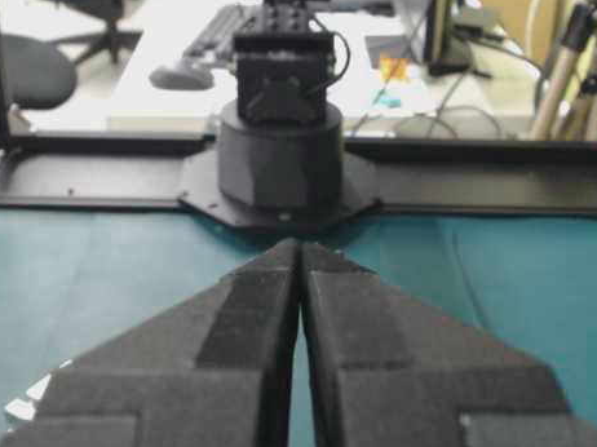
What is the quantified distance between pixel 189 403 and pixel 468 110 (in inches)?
53.43

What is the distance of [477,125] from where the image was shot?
1339 mm

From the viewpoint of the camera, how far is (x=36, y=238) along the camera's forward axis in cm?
78.6

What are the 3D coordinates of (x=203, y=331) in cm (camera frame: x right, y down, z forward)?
(-1.2, 1.4, 10.6)

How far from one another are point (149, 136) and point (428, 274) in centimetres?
41.1

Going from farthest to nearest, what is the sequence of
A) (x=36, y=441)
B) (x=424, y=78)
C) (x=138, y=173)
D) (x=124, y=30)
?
(x=124, y=30) > (x=424, y=78) > (x=138, y=173) > (x=36, y=441)

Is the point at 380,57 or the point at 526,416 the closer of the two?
the point at 526,416

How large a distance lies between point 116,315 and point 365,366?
23.68 inches

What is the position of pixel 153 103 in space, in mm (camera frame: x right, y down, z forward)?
(-239, -197, 1384)

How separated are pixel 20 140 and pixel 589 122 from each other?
787 millimetres

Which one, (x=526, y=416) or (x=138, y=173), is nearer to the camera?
(x=526, y=416)

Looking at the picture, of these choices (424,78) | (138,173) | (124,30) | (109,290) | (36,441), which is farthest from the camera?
(124,30)

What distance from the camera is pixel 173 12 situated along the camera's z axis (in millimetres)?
1927

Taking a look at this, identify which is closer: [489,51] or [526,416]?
[526,416]

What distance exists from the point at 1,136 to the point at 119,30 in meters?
2.763

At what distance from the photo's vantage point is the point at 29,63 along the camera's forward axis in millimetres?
1796

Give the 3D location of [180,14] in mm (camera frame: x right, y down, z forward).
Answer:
(-267, -472, 1905)

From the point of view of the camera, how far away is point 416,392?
8.8cm

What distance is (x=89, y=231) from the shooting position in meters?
0.797

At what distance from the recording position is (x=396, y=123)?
1331 millimetres

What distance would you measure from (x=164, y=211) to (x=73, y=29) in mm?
3074

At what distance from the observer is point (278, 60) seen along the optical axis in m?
0.806

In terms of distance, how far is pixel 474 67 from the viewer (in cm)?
159.4
